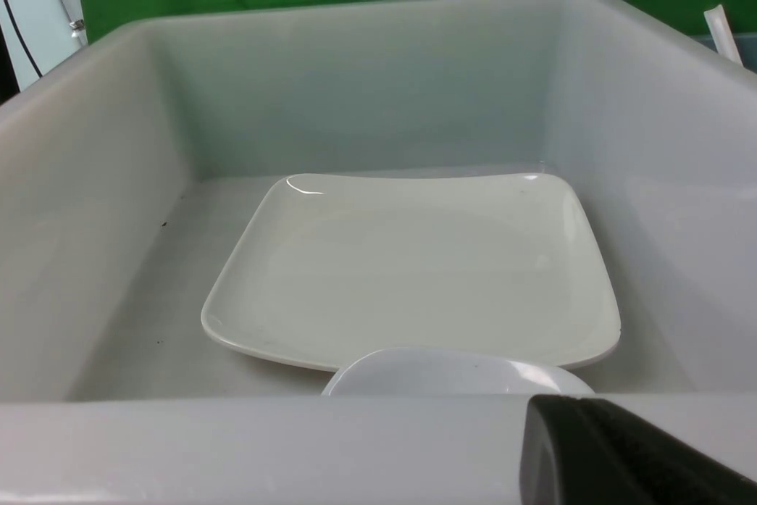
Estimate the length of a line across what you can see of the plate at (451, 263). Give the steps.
Real span ≈ 25.4 cm
Edges: (222, 272), (605, 272)
Apparent span = 605 - 222 = 383 px
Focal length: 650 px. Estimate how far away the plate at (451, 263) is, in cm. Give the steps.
Distance = focal length × real span / apparent span = 650 × 25.4 / 383 = 43.1 cm
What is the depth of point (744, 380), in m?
0.30
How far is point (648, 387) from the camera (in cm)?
34.5
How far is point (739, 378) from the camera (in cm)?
30.1
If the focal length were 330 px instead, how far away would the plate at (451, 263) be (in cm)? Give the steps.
Distance = focal length × real span / apparent span = 330 × 25.4 / 383 = 21.9 cm
